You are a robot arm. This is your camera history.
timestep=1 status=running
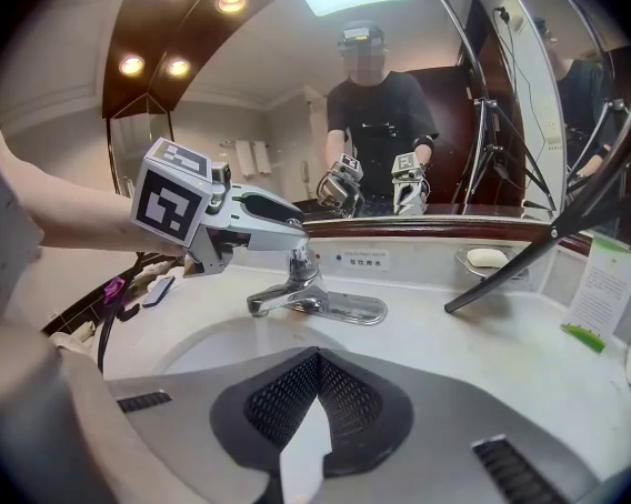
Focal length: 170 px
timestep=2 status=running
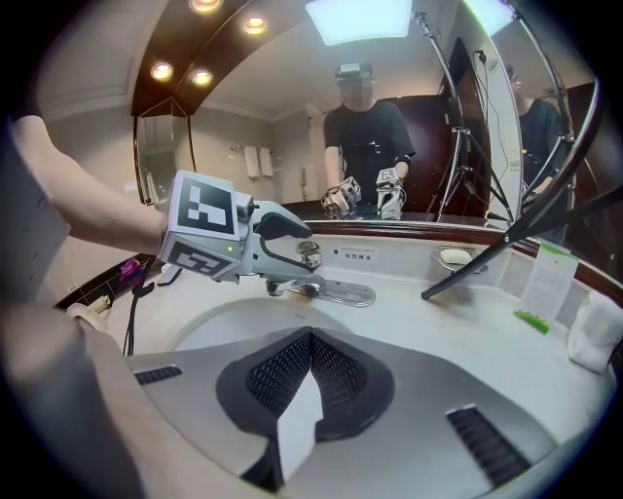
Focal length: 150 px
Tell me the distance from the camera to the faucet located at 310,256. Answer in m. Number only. 0.285
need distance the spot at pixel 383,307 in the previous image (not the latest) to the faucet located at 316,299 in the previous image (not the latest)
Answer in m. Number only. 0.114
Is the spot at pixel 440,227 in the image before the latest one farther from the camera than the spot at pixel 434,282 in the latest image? no
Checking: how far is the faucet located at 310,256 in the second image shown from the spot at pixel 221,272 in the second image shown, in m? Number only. 0.173
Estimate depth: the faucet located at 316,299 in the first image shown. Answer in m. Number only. 0.286
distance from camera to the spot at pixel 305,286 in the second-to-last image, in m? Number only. 0.265
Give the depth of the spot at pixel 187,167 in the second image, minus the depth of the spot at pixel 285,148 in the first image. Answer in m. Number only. -0.829
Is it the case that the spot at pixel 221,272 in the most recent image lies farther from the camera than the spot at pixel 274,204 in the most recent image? no
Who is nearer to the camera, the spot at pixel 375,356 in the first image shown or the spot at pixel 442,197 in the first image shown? spot at pixel 375,356 in the first image shown
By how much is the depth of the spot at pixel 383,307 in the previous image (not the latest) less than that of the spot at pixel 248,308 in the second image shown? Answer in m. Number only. 0.046
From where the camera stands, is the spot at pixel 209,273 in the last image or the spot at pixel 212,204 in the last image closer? spot at pixel 212,204 in the last image
